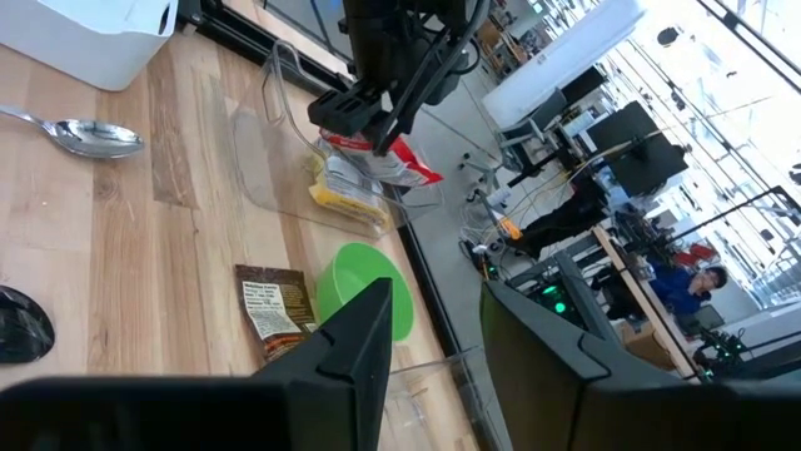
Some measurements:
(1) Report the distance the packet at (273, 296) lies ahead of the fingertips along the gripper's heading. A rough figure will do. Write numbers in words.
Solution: Twenty-four centimetres
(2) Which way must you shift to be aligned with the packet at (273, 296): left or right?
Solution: Left
